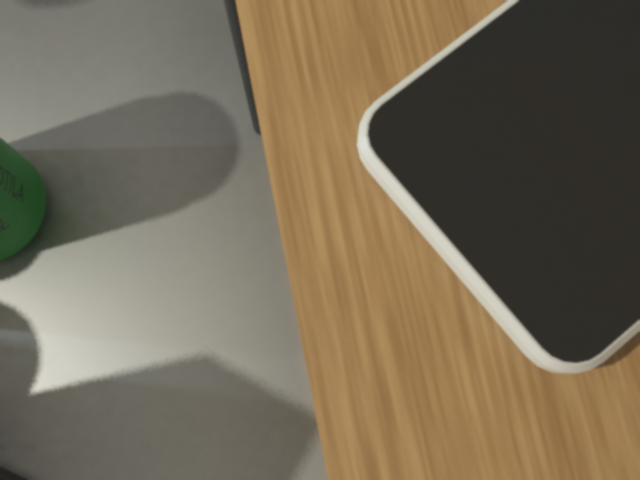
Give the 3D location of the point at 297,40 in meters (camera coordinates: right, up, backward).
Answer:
(-0.005, 0.048, -0.175)

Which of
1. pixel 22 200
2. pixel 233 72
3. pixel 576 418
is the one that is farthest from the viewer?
pixel 233 72

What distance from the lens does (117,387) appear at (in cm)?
41.2

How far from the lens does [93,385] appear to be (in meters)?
0.41

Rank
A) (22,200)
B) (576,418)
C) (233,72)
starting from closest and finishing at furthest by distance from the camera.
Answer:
(576,418) → (22,200) → (233,72)

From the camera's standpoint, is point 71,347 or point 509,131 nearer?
point 509,131

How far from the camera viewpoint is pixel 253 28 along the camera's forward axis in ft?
0.57

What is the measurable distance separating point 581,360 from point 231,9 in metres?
0.22

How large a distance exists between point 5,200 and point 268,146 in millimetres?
259

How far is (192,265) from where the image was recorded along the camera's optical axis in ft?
1.40

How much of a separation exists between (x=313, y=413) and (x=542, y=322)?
0.28m

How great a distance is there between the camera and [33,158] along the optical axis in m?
0.44

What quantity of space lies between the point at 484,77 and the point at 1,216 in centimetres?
30.0

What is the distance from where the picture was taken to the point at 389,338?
0.16 metres

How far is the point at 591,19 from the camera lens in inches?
6.57

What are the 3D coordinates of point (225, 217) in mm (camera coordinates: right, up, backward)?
(-57, 13, -434)

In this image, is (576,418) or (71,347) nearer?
(576,418)

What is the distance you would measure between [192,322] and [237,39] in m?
0.17

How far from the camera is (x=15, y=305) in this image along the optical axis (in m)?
0.42

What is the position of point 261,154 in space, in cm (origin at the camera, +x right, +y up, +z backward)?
(-3.6, 5.2, -44.3)

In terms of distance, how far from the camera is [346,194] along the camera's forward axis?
0.545 ft

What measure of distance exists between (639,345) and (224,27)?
366 mm

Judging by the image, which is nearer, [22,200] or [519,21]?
[519,21]
